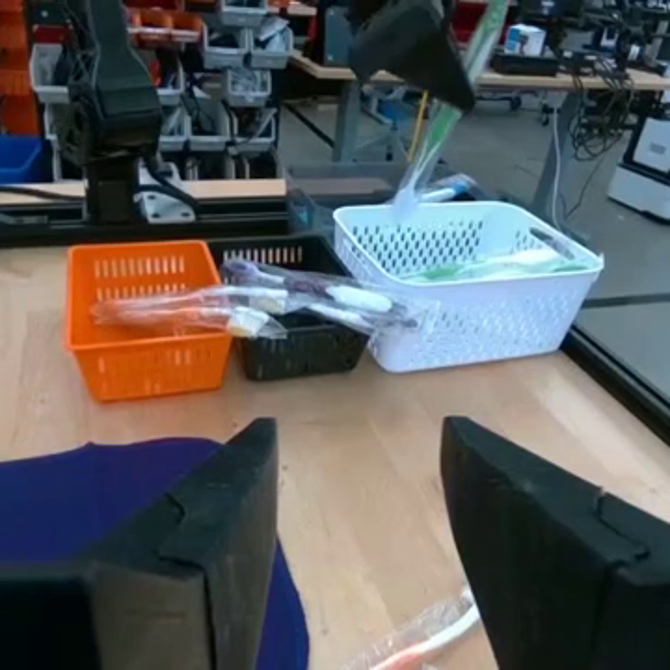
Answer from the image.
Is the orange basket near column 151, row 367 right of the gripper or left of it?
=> Left.
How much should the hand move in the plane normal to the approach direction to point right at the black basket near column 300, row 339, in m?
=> Left 0.010 m / down 0.096 m.
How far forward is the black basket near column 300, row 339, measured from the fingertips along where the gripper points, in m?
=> About 0.305 m.
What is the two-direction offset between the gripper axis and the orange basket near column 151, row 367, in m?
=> Left 0.110 m / down 0.105 m.
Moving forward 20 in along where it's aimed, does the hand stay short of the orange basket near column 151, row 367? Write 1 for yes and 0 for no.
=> 0
